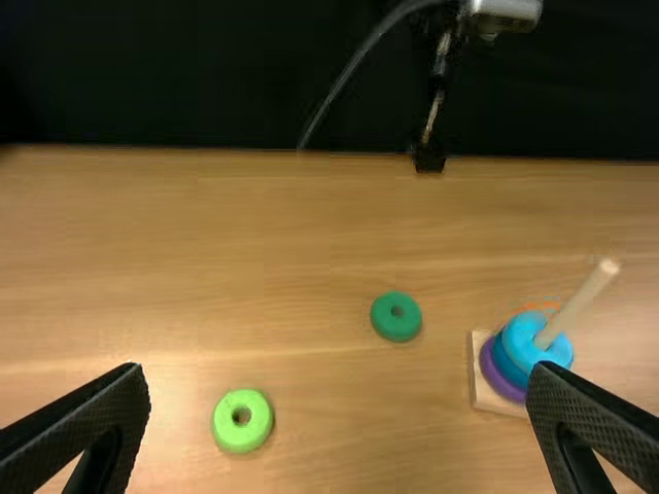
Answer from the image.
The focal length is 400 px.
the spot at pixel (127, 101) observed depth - 591mm
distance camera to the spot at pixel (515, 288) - 514mm
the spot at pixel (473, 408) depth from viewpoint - 397mm
